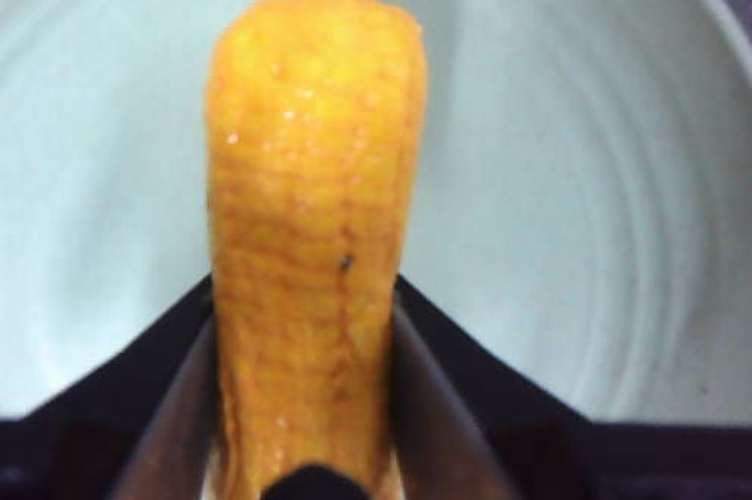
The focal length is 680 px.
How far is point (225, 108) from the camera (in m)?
0.10
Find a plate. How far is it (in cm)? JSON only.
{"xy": [12, 47], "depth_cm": 14.4}
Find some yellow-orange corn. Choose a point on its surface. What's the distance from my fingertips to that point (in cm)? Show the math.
Where the fingertips would meet: at (302, 290), depth ≈ 13.4 cm
Yellow-orange corn: at (316, 85), depth ≈ 9.7 cm
Ahead = object depth − fingertip depth = 9.7 − 13.4 = -3.7 cm
Right of the fingertips ≈ 0.2 cm
Down from the fingertips ≈ -3.6 cm
Straight-line distance = √(ahead² + right² + down²) = √((-3.7)² + 0.2² + (-3.6)²) = 5.2 cm
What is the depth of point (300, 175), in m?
0.10
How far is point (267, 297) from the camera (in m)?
0.10
